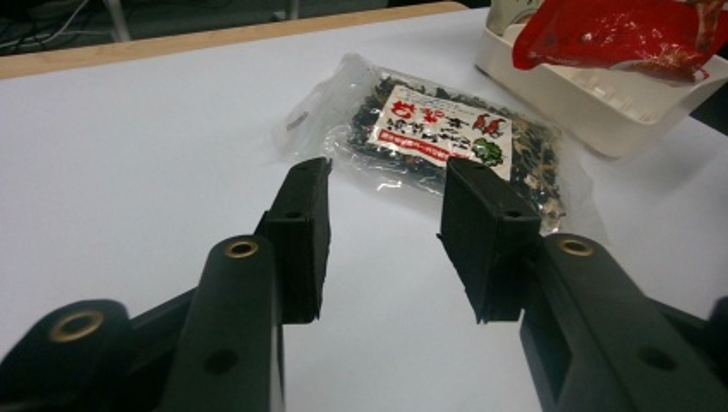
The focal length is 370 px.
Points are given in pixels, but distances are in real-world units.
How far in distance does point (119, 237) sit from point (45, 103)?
6.45 inches

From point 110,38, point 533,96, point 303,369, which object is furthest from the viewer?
point 110,38

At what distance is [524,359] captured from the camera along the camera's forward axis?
9.04 inches

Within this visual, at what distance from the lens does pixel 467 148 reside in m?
0.32

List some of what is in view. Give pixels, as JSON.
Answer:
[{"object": "clear bag", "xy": [438, 136]}]

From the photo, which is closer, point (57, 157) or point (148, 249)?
point (148, 249)

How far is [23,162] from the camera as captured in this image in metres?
0.26

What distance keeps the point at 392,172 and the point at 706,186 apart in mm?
358

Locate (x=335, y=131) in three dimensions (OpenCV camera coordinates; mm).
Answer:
(-24, -65, 321)

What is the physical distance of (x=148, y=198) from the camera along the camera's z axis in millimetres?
259

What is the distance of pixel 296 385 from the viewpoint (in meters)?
0.19

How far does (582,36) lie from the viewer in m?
0.35

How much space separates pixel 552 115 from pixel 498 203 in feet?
1.29

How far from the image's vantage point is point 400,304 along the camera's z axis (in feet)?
0.79

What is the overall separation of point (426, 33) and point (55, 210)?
1.594 feet

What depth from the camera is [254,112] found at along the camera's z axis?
344 mm

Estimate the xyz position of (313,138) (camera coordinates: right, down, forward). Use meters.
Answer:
(-0.043, -0.058, 0.316)

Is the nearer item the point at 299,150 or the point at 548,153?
the point at 299,150
